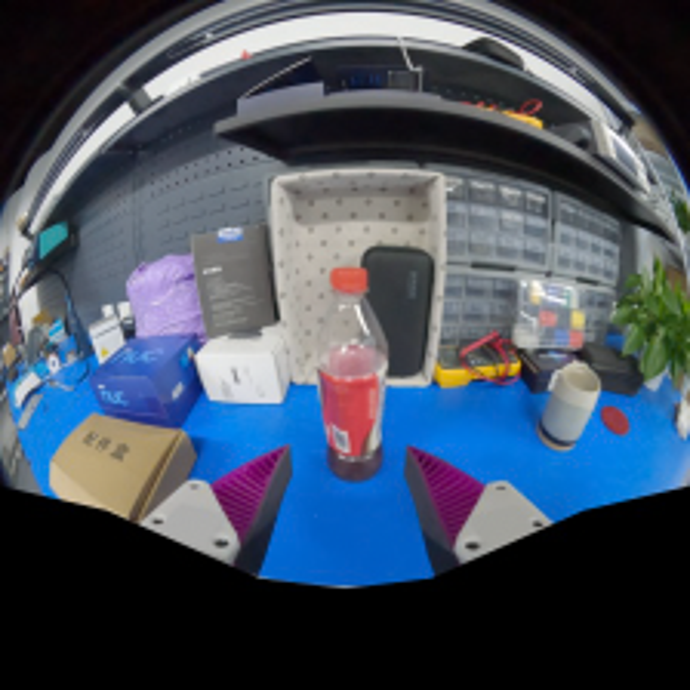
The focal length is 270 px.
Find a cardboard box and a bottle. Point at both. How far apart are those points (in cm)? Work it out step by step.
Cardboard box: at (146, 466), depth ≈ 22.5 cm
Bottle: at (352, 355), depth ≈ 22.7 cm
Gap across the image ≈ 28.0 cm
Depth gap = 22.7 − 22.5 = 0.2 cm
Straight-line distance = √(gap across the image² + depth gap²) = √(28.0² + 0.2²) = 28.0 cm
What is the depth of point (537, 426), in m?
0.335
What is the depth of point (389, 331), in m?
0.422
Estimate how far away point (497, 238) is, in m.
0.417
